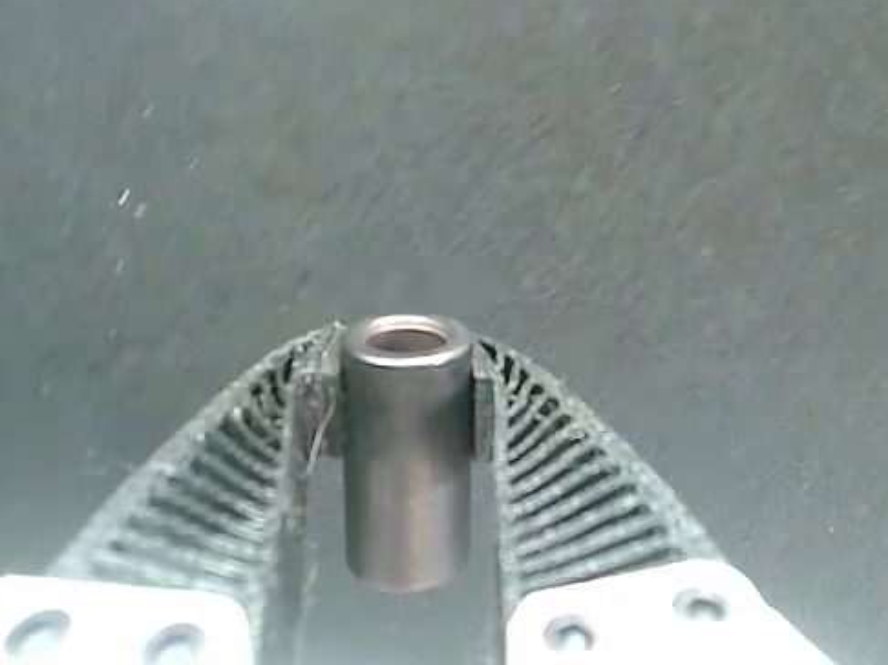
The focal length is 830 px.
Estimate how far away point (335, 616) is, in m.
0.171
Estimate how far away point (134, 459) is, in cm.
16.4
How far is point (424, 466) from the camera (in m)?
0.121
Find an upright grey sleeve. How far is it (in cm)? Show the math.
Pixel: (404, 466)
Opposite edges: (405, 315), (405, 592)
Size in the image = 592 - 315 = 277 px
Actual size ~ 4.1 cm
Distance = focal length * actual size / size in the image = 830 * 4.1 / 277 = 12.3 cm
